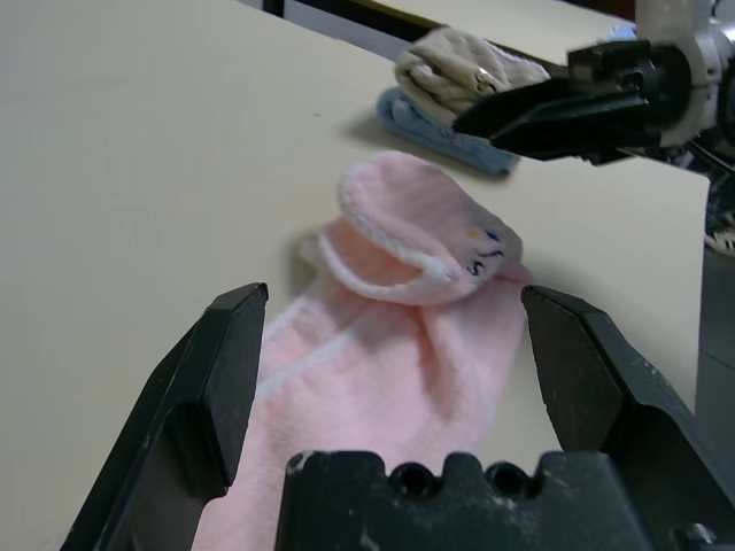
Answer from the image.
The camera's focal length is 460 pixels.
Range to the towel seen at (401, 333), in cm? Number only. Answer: 24
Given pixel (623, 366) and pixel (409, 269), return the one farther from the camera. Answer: pixel (409, 269)
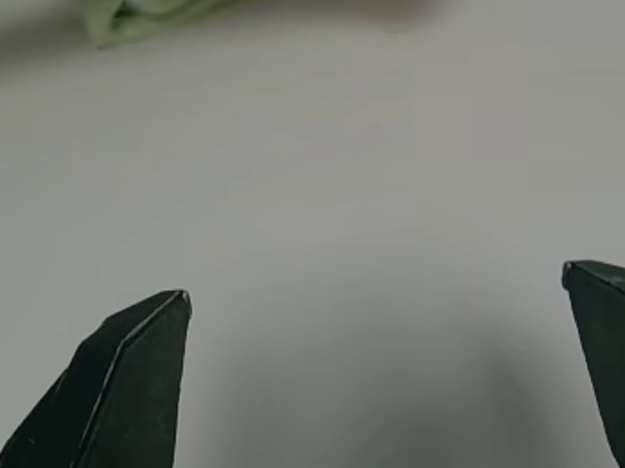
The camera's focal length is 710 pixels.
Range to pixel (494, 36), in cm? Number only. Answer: 32
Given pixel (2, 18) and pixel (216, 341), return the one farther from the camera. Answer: pixel (2, 18)
